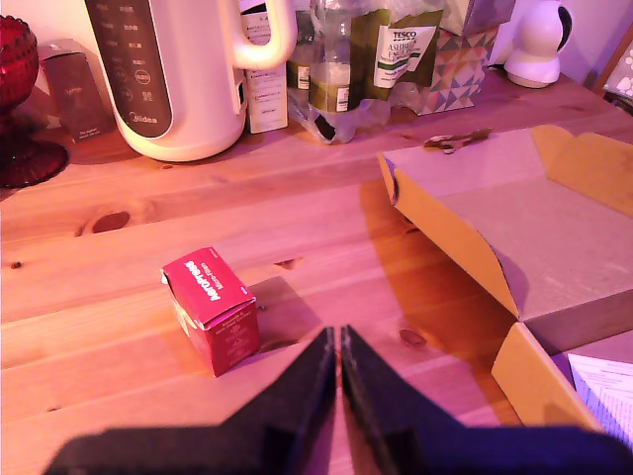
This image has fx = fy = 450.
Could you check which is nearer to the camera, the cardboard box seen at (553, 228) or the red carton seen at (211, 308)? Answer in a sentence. For the cardboard box seen at (553, 228) versus the red carton seen at (211, 308), closer to the camera is the red carton.
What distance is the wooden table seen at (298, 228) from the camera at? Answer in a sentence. Judging by eye, the wooden table seen at (298, 228) is 45.8 cm from the camera.
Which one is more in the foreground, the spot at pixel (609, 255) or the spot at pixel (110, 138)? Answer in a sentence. In the depth comparison of the spot at pixel (609, 255) and the spot at pixel (110, 138), the closer one is the spot at pixel (609, 255).
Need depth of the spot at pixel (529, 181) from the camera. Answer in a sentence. Looking through the camera, the spot at pixel (529, 181) is about 47.6 cm away.
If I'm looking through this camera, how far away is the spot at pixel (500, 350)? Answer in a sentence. The camera is separated from the spot at pixel (500, 350) by 32.4 cm.
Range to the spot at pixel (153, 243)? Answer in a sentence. Seen from the camera, the spot at pixel (153, 243) lies at a depth of 43.8 cm.
